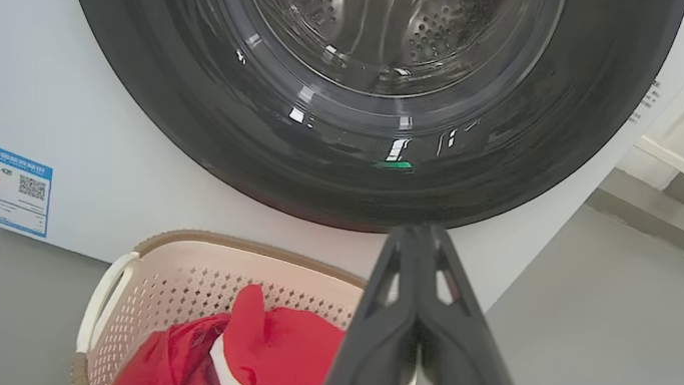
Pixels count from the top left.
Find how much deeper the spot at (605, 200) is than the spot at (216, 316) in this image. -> 32.5 in
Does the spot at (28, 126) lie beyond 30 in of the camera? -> no
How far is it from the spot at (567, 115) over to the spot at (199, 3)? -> 13.1 in
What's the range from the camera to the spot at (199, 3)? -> 17.1 in
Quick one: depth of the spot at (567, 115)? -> 16.4 in
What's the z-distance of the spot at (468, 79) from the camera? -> 18.5 in
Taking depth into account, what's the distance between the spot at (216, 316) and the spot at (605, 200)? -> 49.4 in
